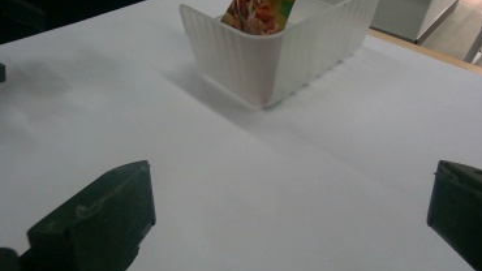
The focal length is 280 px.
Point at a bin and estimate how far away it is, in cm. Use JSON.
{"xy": [276, 52], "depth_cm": 26.2}
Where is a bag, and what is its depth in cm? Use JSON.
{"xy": [261, 11], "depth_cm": 28.1}
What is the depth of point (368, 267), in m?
0.206
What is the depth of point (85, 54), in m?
0.407
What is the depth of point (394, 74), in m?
0.366
